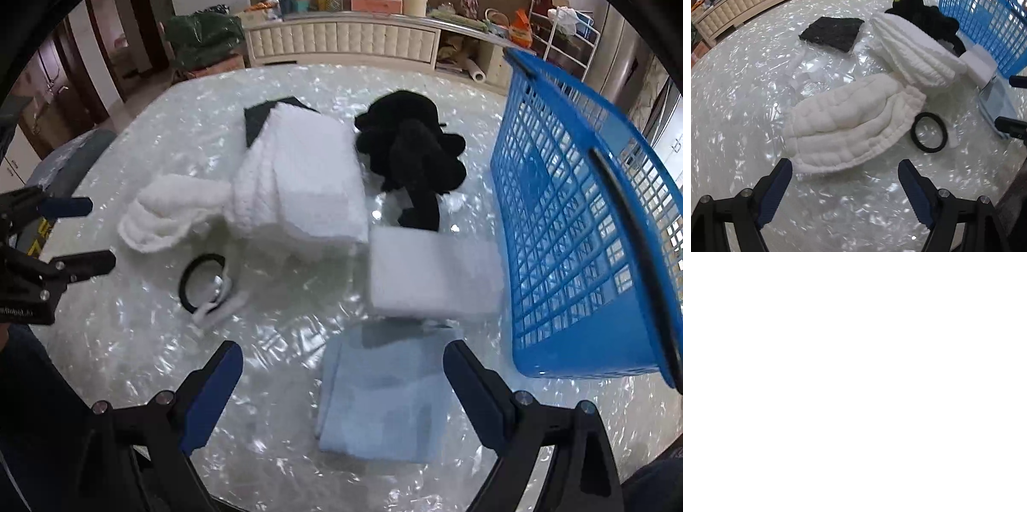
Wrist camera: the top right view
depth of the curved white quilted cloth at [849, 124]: 15.4 centimetres
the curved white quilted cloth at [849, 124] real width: 8.2 centimetres
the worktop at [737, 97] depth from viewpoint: 21.1 centimetres
